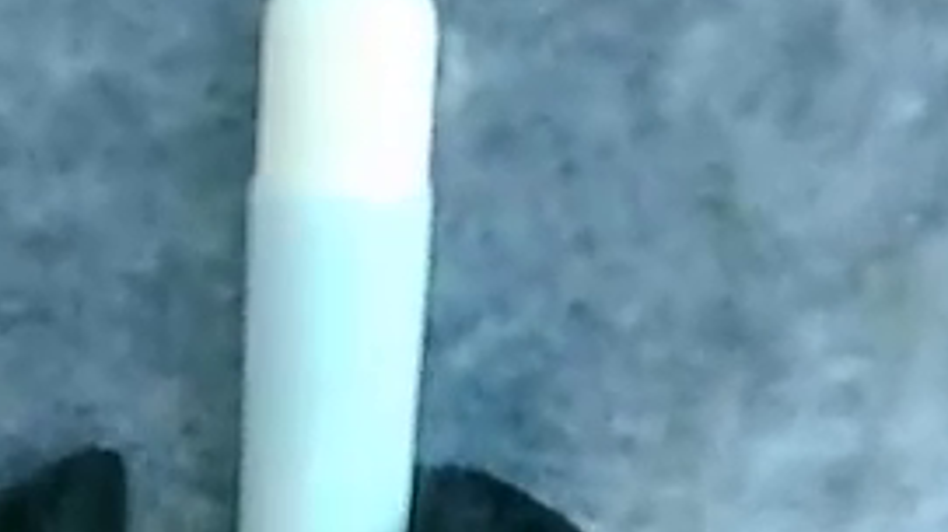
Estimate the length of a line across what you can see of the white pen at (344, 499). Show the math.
Physical span ≈ 1.4 cm
Opposite edges: (241, 493), (412, 504)
Apparent span = √((412 − 241)² + (504 − 493)²) = 171 px
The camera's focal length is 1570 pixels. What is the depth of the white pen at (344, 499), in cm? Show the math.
Distance from the camera = focal length × physical span / apparent span = 1570 × 1.4 / 171 = 12.9 cm
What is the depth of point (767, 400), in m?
0.131
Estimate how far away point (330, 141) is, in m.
0.118
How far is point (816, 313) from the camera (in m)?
0.128
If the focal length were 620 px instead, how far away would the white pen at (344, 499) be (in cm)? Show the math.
Distance from the camera = focal length × physical span / apparent span = 620 × 1.4 / 171 = 5.1 cm
